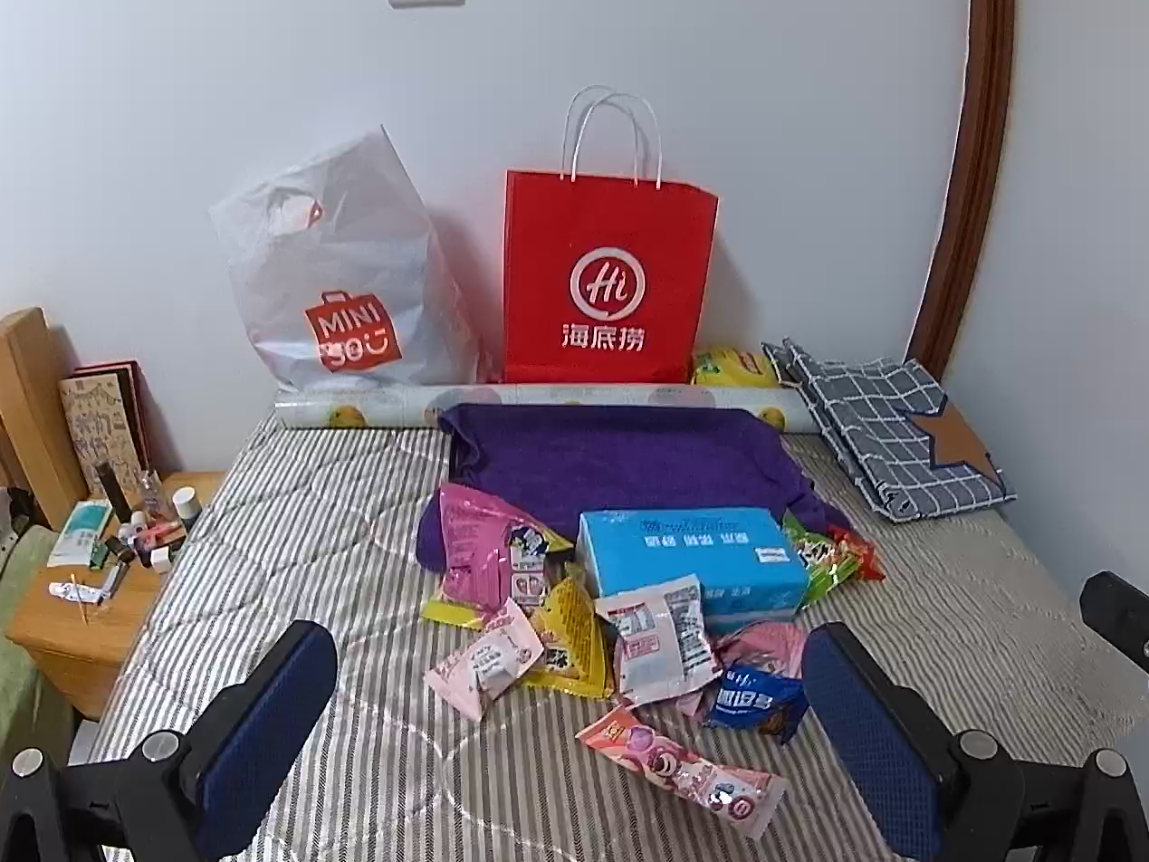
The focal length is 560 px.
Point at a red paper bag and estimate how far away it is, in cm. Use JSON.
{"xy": [607, 261], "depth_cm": 58.2}
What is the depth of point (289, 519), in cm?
45.5
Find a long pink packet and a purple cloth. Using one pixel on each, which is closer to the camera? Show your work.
Long pink packet: pixel (506, 649), depth ≈ 32.5 cm
Purple cloth: pixel (557, 461), depth ≈ 55.8 cm
Depths: 32.5 < 55.8
Closer to the camera: long pink packet
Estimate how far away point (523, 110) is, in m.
0.556
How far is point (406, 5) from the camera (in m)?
0.454
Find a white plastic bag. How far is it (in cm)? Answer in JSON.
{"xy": [345, 289], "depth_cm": 51.4}
